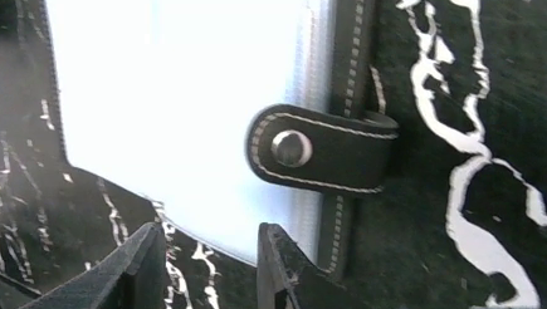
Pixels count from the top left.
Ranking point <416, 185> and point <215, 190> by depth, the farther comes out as point <215, 190>.
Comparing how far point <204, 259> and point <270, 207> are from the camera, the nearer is point <270, 207>.
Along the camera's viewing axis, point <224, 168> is 193 mm out.
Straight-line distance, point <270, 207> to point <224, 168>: 22 mm.
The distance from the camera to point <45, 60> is 259 mm.
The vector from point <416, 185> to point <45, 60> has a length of 188 mm.
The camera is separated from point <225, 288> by 234 mm.
